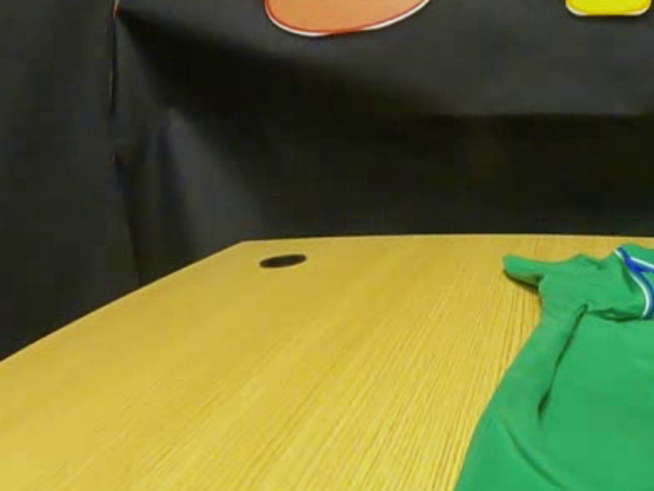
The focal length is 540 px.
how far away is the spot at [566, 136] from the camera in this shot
Approx. 61.7 centimeters.

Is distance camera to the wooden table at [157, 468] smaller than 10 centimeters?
No.

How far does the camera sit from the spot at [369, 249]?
Approx. 61.2 centimeters.

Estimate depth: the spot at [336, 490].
Approx. 19.7 centimeters.

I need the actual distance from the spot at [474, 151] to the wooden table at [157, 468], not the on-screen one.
Approx. 58.4 centimeters.

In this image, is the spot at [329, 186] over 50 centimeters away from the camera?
Yes.

